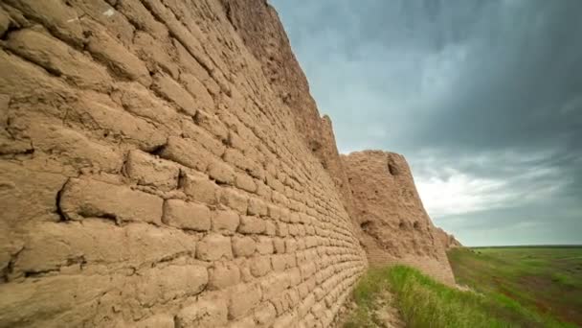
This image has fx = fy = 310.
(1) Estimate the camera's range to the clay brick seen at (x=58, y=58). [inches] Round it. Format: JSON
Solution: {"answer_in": 34}
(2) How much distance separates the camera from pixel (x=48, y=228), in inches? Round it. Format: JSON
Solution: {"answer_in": 33}
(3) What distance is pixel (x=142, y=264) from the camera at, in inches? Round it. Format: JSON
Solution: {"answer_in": 37}
